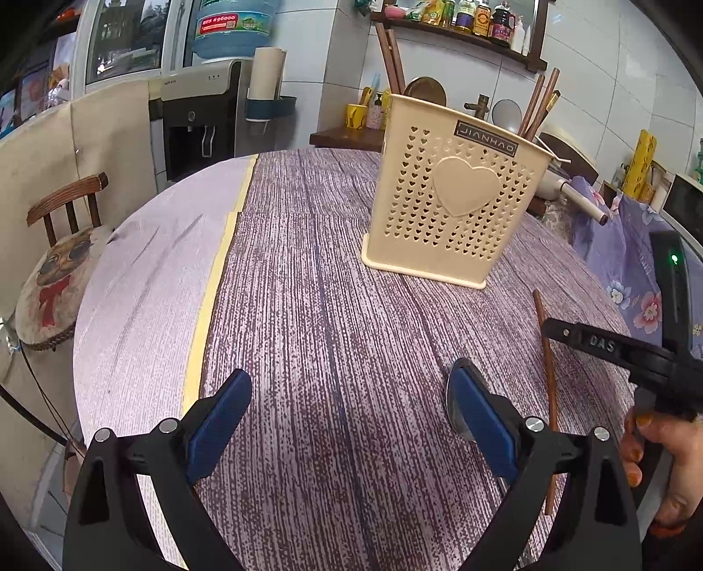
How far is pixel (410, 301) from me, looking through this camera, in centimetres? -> 22 centimetres
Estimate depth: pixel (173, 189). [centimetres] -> 32 centimetres
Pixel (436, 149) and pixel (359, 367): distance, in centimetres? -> 16 centimetres
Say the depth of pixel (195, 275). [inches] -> 8 inches
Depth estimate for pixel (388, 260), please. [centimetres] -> 24 centimetres
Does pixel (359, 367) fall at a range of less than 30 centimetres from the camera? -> Yep
